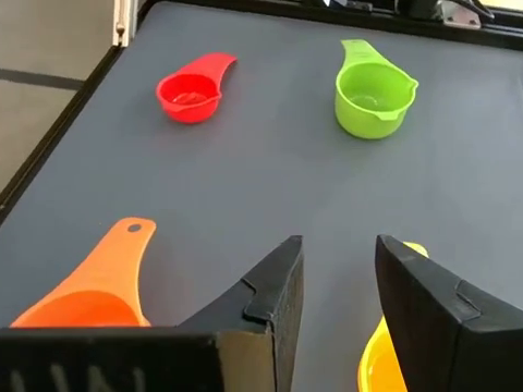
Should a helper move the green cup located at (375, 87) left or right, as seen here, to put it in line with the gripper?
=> left
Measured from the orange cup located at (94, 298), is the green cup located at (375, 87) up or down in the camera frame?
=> up
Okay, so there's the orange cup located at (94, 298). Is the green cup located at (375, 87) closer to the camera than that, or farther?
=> farther
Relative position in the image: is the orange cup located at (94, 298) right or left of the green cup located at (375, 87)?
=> left
